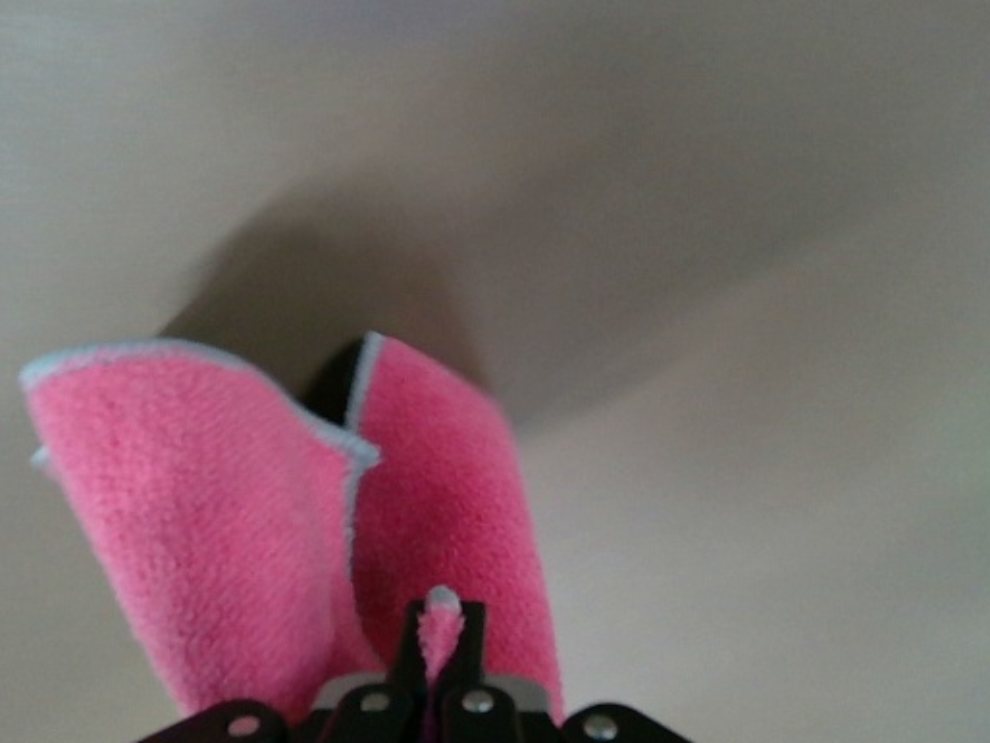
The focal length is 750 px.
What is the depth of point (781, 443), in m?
0.331
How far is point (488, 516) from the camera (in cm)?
19.2
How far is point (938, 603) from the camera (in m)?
0.425
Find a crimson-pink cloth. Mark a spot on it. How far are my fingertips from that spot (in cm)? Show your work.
Where the fingertips would meet: pixel (448, 645), depth ≈ 16.4 cm
Crimson-pink cloth: pixel (234, 511), depth ≈ 16.0 cm
Ahead = object depth - fingertip depth = 16.0 - 16.4 = -0.4 cm
Right of the fingertips ≈ -4.6 cm
Down from the fingertips ≈ -3.0 cm
Distance = √(ahead² + right² + down²) = √((-0.4)² + (-4.6)² + (-3.0)²) = 5.5 cm
